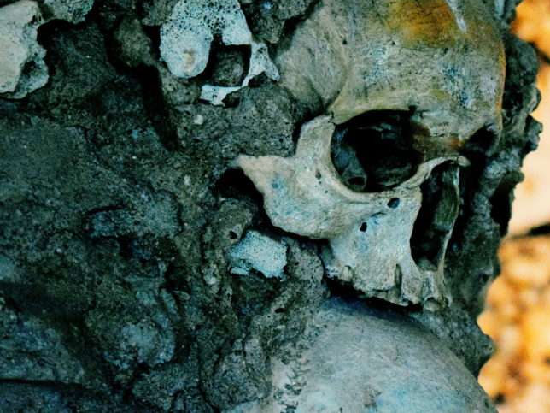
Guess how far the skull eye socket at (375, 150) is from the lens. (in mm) around 757 mm
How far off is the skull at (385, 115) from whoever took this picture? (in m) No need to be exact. around 0.74 m
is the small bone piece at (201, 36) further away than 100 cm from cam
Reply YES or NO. NO
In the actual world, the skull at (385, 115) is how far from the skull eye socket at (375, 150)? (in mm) around 26 mm
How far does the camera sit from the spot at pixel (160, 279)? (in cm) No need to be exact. around 72 cm
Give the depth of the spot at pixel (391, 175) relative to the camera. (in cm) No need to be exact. around 76 cm
